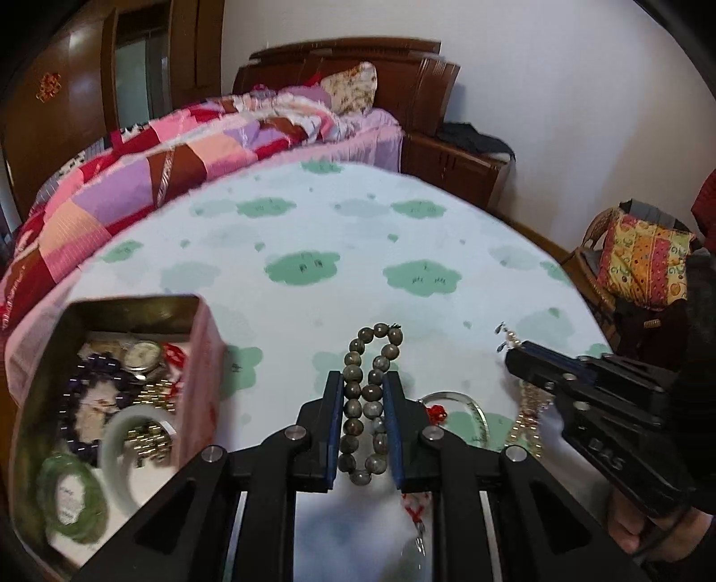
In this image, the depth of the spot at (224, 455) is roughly 2.5 inches.
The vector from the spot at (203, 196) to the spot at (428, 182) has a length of 49.3 inches.
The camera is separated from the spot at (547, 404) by 6.2 inches.
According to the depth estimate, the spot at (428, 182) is 51.2 inches from the camera.
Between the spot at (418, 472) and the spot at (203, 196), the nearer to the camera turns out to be the spot at (418, 472).
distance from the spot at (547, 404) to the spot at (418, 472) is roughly 6.0 inches
